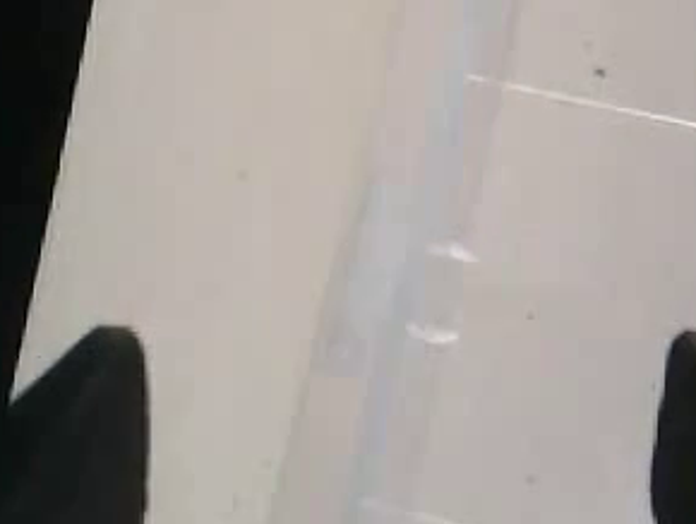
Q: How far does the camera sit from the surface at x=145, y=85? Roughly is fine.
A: 0.32 m
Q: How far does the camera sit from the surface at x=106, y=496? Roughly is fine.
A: 0.11 m
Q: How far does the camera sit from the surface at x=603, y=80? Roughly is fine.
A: 0.32 m
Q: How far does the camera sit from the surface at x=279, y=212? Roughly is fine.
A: 0.32 m
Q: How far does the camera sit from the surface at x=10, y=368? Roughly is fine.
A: 0.32 m
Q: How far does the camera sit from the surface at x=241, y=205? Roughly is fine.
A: 0.32 m
